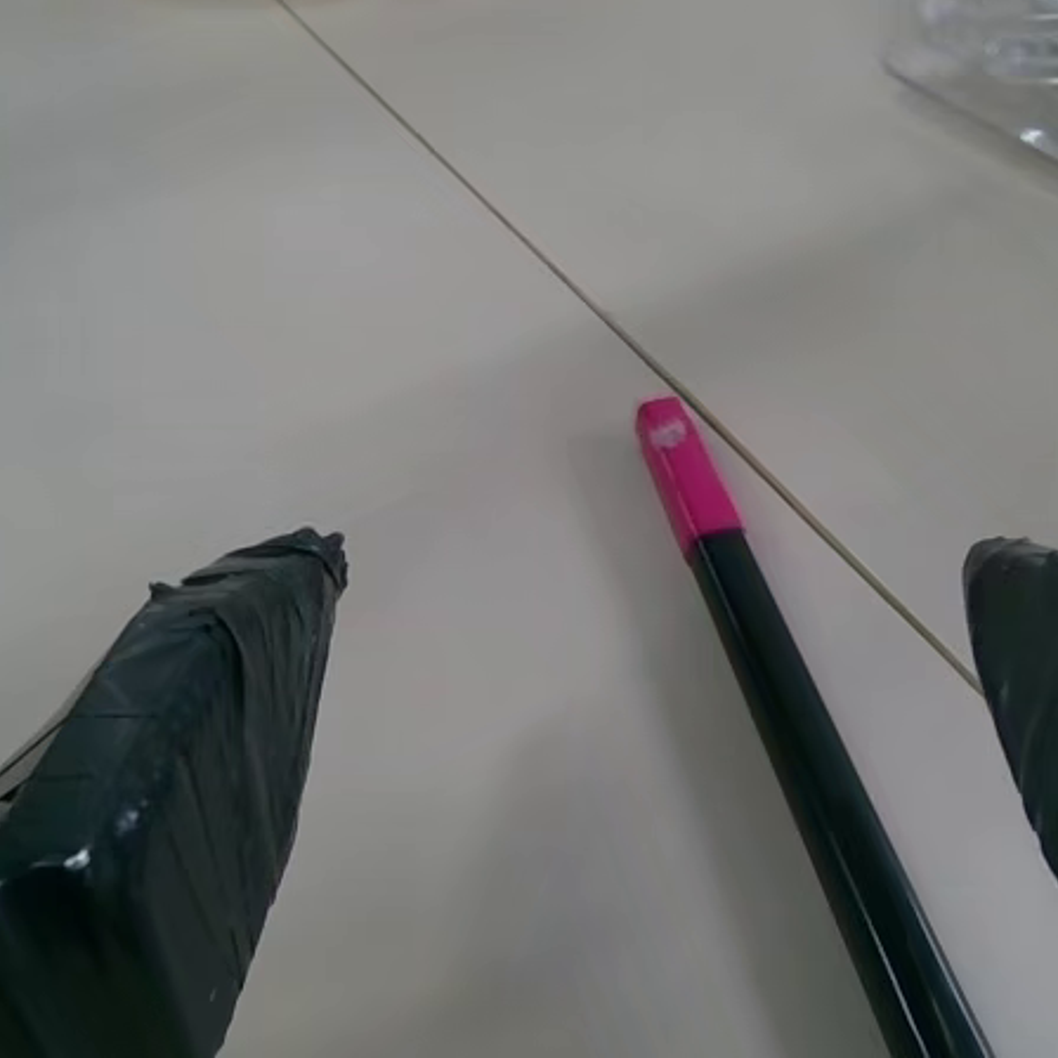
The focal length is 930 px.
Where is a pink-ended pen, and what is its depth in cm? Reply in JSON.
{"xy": [926, 1021], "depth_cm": 10.8}
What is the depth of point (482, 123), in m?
0.252
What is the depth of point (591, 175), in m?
0.234
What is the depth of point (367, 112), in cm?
25.9
